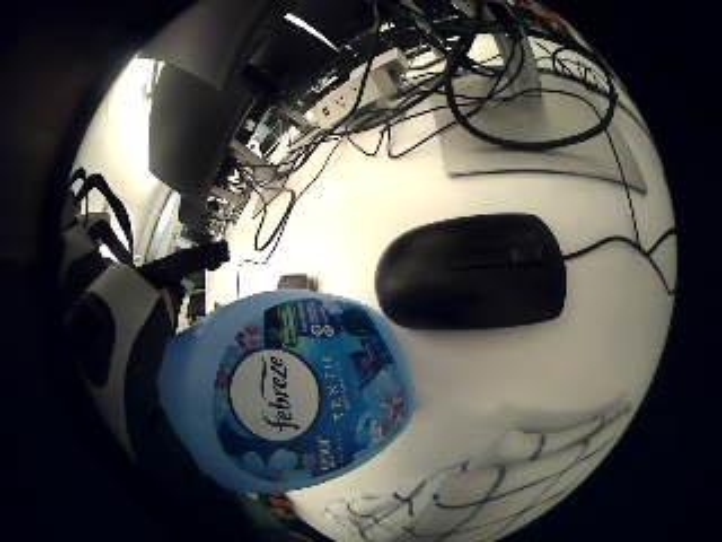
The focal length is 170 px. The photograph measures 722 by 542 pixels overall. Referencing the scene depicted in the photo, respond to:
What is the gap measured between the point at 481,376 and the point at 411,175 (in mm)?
172

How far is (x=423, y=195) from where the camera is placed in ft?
0.455

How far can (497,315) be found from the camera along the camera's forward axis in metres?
0.067

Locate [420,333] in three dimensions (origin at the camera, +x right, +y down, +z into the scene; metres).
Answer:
(0.035, 0.047, 0.102)

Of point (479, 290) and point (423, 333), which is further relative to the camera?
point (423, 333)

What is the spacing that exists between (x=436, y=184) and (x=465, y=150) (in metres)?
0.046

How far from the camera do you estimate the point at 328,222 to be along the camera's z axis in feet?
0.642

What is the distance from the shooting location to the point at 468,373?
0.078 metres

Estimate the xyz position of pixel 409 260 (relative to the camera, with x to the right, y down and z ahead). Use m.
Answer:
(0.024, 0.000, 0.093)

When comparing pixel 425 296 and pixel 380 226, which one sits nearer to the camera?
pixel 425 296

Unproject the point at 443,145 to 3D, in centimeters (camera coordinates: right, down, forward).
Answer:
(7.6, -11.4, 13.9)

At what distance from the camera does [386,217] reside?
0.494ft

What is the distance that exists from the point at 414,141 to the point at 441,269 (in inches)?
6.54

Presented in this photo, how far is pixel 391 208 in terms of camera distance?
15.2cm

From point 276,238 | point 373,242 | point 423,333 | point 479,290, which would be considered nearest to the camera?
point 479,290

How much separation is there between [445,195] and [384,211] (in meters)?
0.056

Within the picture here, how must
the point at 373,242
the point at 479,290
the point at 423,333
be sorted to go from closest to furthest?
the point at 479,290 → the point at 423,333 → the point at 373,242

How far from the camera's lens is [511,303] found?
62 millimetres

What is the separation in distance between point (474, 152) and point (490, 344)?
0.499 feet

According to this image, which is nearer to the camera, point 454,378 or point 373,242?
point 454,378

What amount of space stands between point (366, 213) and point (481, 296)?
0.128 m

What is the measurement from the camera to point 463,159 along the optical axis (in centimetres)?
12.2

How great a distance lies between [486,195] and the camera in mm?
108
